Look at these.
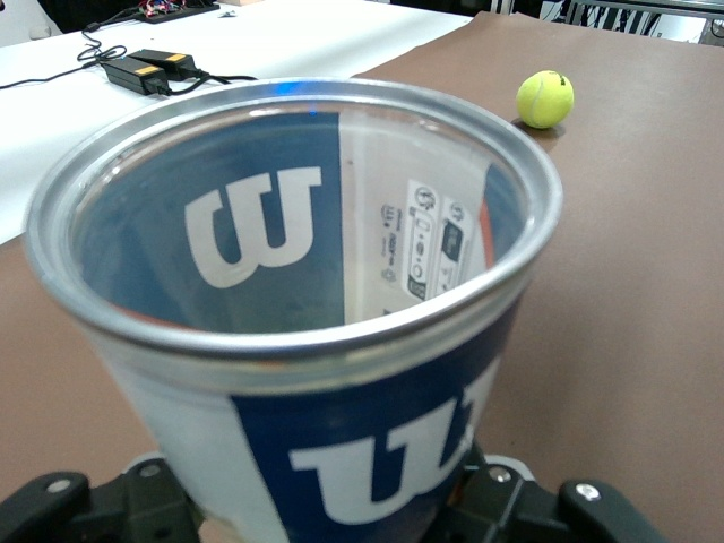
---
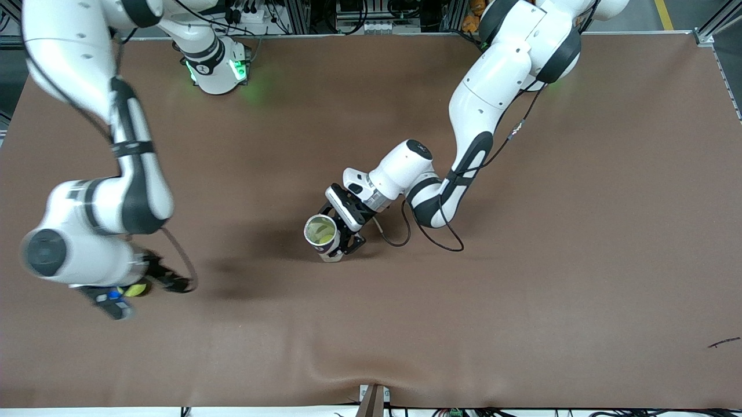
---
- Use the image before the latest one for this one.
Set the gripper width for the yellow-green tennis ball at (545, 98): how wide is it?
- 6.7cm
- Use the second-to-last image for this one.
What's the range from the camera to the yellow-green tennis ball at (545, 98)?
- 52.3cm
